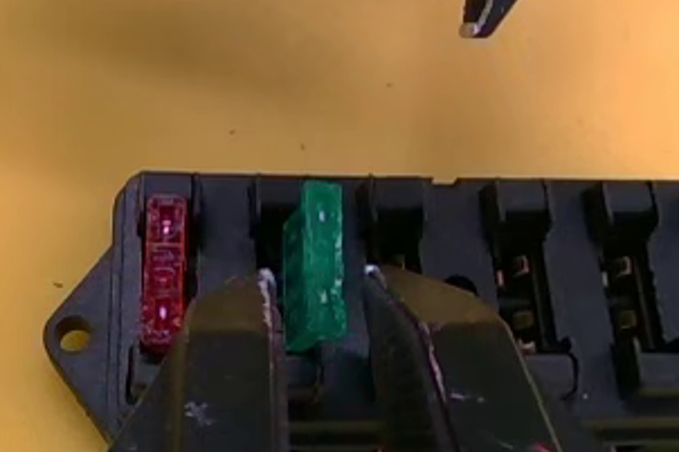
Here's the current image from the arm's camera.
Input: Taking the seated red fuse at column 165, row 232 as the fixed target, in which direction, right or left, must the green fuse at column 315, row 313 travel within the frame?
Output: left
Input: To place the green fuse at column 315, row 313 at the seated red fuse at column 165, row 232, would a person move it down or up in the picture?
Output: up
